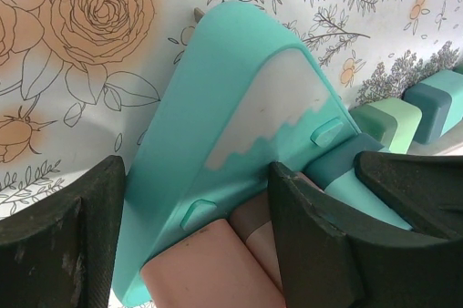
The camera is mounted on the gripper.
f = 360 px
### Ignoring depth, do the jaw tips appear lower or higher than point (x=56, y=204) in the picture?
In the picture, the jaw tips appear higher than point (x=56, y=204).

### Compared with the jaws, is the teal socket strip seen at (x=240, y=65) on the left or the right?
Pretty sure it's right.

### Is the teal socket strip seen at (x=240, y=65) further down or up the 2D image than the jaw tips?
In the 2D image, the teal socket strip seen at (x=240, y=65) appears further up.

